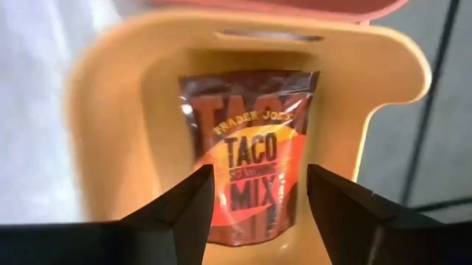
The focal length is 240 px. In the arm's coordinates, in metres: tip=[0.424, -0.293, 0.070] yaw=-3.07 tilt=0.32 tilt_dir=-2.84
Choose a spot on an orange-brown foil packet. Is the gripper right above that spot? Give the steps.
Orange-brown foil packet: pixel (245, 106)
Where the gripper would land: (239, 148)
Offset right in the picture ≈ 0.005 m
Offset up in the picture ≈ 0.024 m
Picture right, in the arm's axes = (cos(yaw), sin(yaw)) = (cos(-3.07), sin(-3.07)) = (-0.997, -0.072)
Picture up, in the arm's axes = (-sin(yaw), cos(yaw)) = (0.072, -0.997)
Move = offset right · picture right + offset up · picture up = 0.005 · (-0.997, -0.072) + 0.024 · (0.072, -0.997) = (-0.003, -0.024) m
New position = tip + move = (0.424, -0.293) + (-0.003, -0.024) = (0.421, -0.317) m
Distance to move = √((-0.003)² + (-0.024)²) = 0.024 m
Lined up (within 0.02 m)? 0.024 ≥ 0.02, so no
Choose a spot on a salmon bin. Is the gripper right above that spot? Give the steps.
Salmon bin: pixel (127, 137)
Where the gripper would land: (239, 148)
Offset right in the picture ≈ -0.059 m
Offset up in the picture ≈ 0.011 m
Picture right, in the arm's axes = (cos(yaw), sin(yaw)) = (cos(-3.07), sin(-3.07)) = (-0.997, -0.072)
Picture up, in the arm's axes = (-sin(yaw), cos(yaw)) = (0.072, -0.997)
Move = offset right · picture right + offset up · picture up = -0.059 · (-0.997, -0.072) + 0.011 · (0.072, -0.997) = (0.060, -0.007) m
New position = tip + move = (0.424, -0.293) + (0.060, -0.007) = (0.484, -0.300) m
Distance to move = √(0.060² + (-0.007)²) = 0.060 m
Lined up (within 0.02 m)? 0.060 ≥ 0.02, so no
